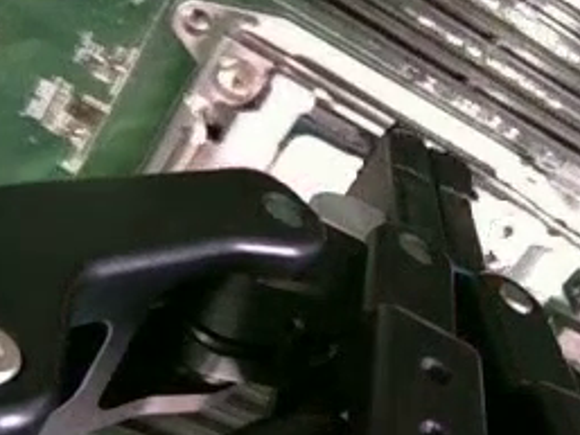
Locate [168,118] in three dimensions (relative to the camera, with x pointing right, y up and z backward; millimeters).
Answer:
(-26, 21, -193)

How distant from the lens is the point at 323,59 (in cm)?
18.5

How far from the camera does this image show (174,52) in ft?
0.614

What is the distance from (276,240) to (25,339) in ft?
0.122

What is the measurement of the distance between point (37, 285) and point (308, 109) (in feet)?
0.366

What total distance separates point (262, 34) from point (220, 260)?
9.1cm

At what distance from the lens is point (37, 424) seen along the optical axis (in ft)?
0.235

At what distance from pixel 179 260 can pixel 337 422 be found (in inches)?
0.97

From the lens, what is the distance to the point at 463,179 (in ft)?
0.490

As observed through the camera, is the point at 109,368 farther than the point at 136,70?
No

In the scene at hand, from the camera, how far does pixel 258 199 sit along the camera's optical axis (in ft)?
0.369

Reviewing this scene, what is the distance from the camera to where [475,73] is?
0.186 metres

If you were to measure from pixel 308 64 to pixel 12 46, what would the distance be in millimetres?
60

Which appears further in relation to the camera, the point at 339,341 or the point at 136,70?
the point at 136,70

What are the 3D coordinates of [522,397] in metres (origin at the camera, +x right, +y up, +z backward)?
(0.026, -0.020, -0.098)

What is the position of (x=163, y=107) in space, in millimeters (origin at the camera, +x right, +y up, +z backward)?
(-27, 23, -193)

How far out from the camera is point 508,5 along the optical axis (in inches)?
7.04

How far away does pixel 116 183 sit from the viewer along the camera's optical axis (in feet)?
0.337

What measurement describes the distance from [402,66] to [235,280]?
0.311ft

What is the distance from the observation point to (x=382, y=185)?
0.459 ft
